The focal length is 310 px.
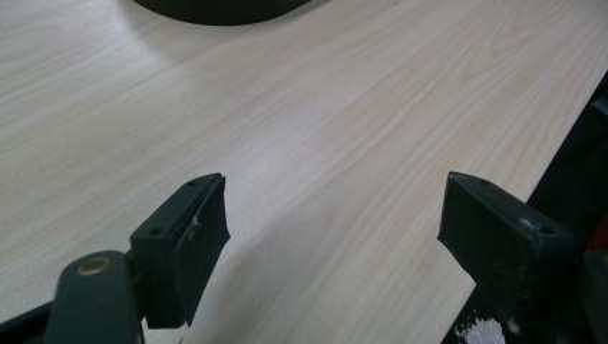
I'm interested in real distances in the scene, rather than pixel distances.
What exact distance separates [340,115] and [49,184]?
0.472ft

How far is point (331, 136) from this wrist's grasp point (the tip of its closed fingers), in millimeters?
63

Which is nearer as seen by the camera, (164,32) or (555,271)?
(555,271)

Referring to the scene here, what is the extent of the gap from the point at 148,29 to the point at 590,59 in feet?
1.05

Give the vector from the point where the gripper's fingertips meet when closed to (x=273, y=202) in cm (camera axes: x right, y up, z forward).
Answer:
(-2.4, -0.7, 3.4)

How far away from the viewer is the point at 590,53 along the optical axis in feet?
0.80

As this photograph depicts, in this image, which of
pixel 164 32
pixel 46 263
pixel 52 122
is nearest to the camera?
pixel 46 263

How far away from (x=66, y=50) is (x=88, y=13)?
31mm

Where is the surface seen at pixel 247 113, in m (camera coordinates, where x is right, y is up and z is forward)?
(-0.031, 0.032, 0.168)

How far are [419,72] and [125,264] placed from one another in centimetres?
20.0

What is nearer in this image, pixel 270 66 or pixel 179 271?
pixel 179 271

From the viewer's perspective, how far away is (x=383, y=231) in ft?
0.49

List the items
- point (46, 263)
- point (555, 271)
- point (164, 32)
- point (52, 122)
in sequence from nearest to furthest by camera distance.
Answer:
point (555, 271), point (46, 263), point (52, 122), point (164, 32)

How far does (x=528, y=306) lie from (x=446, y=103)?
15.3 cm

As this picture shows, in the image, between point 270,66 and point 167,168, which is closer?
point 167,168

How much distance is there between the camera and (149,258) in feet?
0.21

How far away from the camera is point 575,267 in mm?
63

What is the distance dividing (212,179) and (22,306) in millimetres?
93

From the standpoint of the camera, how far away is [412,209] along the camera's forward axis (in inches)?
6.20

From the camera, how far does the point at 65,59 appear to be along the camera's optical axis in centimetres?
16.5

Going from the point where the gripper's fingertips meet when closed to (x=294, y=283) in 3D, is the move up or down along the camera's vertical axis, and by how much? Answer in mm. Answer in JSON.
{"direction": "down", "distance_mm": 40}

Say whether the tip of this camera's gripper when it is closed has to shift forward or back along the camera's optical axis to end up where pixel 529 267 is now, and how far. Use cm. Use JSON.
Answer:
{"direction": "back", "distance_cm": 4.9}

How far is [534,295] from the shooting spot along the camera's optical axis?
66mm

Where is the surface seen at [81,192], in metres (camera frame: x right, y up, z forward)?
(-0.098, -0.009, 0.135)

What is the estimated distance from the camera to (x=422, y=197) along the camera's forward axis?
16.2 cm

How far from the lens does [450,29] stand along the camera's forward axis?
0.763ft

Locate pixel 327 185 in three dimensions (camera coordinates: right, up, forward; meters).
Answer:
(0.012, -0.007, 0.156)
